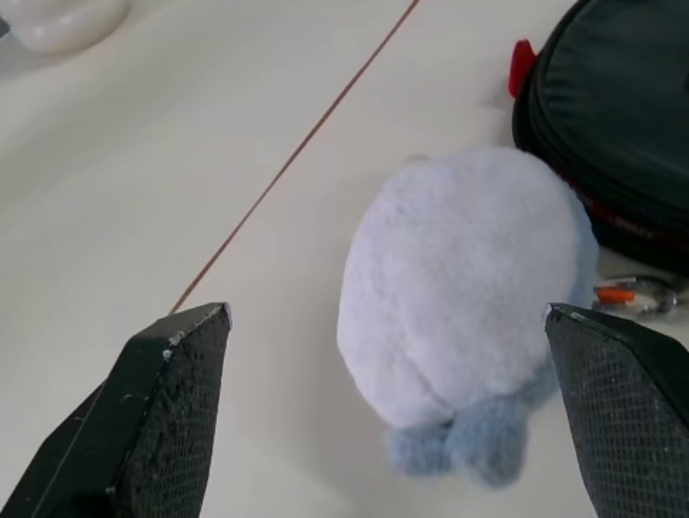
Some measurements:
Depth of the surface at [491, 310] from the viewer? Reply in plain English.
It's 141 mm away.
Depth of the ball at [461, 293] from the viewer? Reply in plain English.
It's 144 mm away.
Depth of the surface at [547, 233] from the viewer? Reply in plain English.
It's 150 mm away.
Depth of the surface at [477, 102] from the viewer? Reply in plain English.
It's 249 mm away.
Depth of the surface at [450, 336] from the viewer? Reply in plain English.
It's 141 mm away.
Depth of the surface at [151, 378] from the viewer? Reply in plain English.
It's 68 mm away.
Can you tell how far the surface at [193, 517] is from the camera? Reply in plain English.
79 mm or so.
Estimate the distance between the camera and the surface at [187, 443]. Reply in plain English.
I'd estimate 76 mm.
